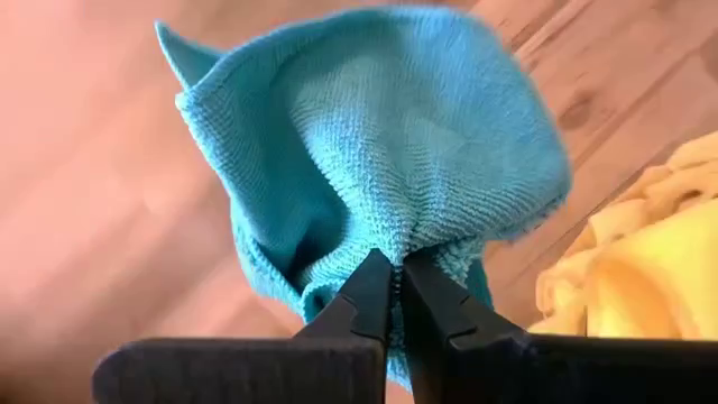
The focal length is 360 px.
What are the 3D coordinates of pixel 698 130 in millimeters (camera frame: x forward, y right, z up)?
(277, 259, 58)

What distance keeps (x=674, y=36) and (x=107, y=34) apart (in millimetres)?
401

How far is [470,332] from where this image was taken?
60 mm

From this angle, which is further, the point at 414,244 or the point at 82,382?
the point at 82,382

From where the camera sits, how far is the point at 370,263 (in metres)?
0.09

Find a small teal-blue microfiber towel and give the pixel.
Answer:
[381, 158]

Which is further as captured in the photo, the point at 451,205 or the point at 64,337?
the point at 64,337

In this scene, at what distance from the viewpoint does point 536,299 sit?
268 mm

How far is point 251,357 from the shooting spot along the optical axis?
0.04 meters

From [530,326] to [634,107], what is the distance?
0.18 m

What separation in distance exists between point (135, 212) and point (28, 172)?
70 millimetres

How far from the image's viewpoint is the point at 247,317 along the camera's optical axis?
0.827 feet

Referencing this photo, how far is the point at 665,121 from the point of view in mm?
274

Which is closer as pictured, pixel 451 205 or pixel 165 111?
pixel 451 205

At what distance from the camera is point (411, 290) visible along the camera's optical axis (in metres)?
0.08

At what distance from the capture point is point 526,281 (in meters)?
0.27

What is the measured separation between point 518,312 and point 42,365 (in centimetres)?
33.4

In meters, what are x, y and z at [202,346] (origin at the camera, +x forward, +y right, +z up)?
(0.035, -0.015, -0.013)
